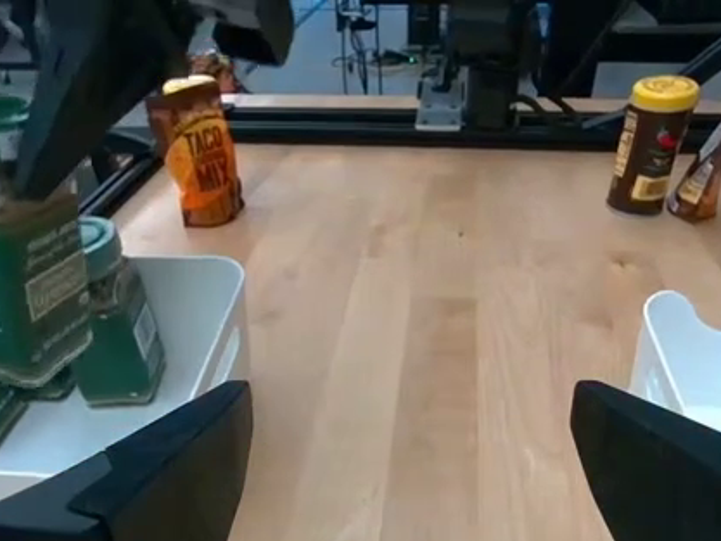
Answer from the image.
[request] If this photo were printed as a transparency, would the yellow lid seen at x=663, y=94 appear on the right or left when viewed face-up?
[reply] right
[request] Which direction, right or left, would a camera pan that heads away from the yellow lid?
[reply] left
